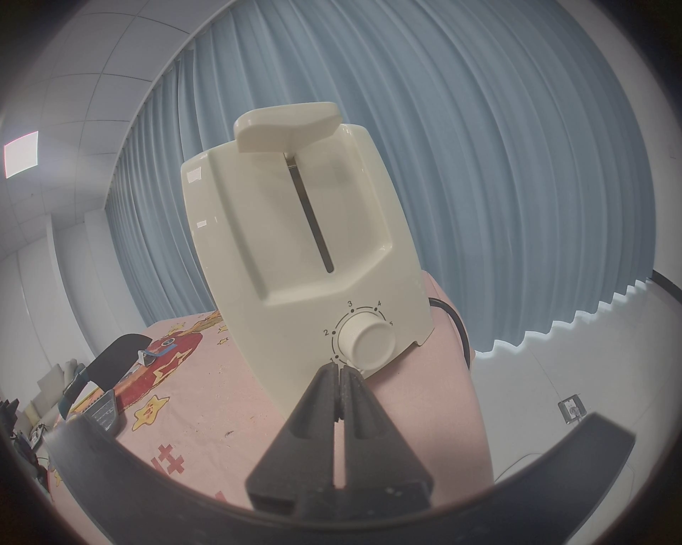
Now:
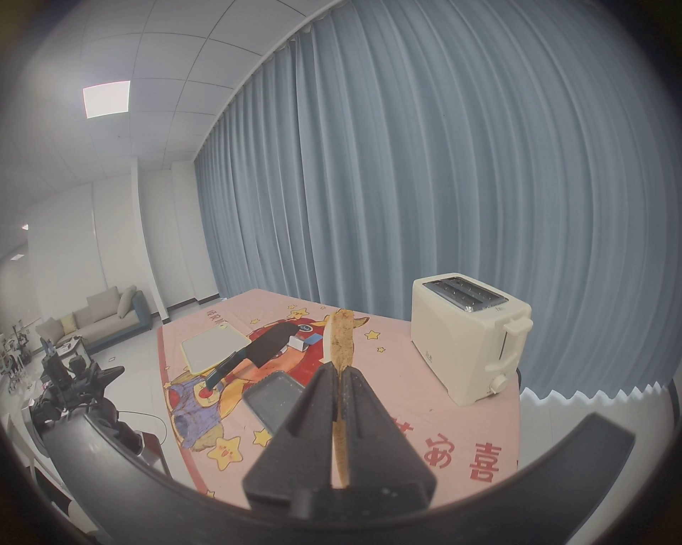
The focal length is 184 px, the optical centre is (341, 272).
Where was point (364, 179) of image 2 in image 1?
hidden
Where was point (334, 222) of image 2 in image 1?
hidden
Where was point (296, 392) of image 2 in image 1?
[113, 410]
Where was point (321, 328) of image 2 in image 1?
[182, 337]
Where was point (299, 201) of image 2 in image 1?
hidden
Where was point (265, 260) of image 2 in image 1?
[182, 293]
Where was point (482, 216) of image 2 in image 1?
hidden
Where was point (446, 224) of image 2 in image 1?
hidden
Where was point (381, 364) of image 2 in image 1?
[208, 360]
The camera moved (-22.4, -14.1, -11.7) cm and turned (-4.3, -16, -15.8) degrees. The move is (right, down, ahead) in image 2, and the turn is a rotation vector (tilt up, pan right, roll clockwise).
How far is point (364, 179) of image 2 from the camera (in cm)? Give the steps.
Same point in image 1: hidden, so can't triangulate
Depth by eye ≈ 92.8 cm
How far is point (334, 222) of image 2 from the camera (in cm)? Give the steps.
Same point in image 1: hidden, so can't triangulate
Depth by eye ≈ 112.3 cm
